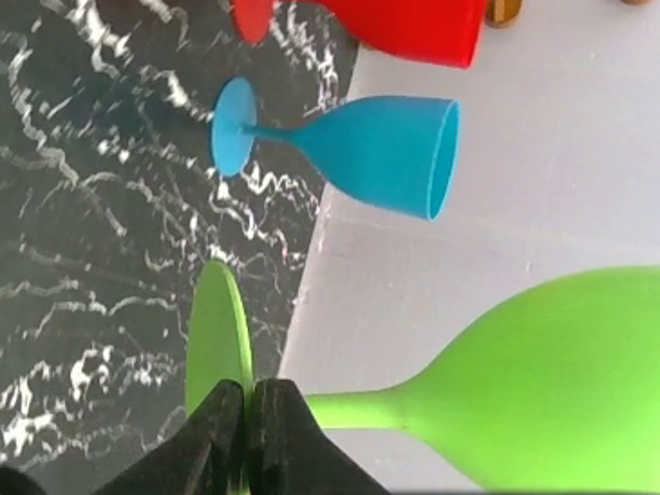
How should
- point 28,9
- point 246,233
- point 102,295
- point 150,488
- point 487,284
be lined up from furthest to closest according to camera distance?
point 487,284, point 246,233, point 102,295, point 28,9, point 150,488

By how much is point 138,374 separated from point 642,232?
1.771ft

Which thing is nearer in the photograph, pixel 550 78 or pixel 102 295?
pixel 102 295

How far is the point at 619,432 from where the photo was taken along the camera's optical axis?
16.7cm

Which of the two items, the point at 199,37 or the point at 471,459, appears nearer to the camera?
the point at 471,459

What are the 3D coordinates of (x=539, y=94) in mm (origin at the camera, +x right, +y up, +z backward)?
(227, 164, -802)

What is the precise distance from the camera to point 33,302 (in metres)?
0.363

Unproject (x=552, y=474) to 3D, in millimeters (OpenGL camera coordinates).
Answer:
(54, -55, -170)

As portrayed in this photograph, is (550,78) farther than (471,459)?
Yes

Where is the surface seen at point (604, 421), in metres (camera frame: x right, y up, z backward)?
(0.065, -0.041, -0.168)

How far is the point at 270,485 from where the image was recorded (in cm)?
8.6

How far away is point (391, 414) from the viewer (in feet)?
0.594

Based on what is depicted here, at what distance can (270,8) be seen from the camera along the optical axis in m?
0.575

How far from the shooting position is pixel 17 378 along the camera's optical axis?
360 millimetres

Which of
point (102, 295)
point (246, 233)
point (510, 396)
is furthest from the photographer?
point (246, 233)

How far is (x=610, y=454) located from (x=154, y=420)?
0.408 meters

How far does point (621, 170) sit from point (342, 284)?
31.7cm

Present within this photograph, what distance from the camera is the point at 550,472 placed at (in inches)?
6.71

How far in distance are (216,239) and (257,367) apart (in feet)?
0.650

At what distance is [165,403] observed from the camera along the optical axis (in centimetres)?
53.1

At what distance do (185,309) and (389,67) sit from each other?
0.437 meters

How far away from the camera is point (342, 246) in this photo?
81.5 centimetres

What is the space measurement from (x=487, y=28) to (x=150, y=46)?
0.506 meters
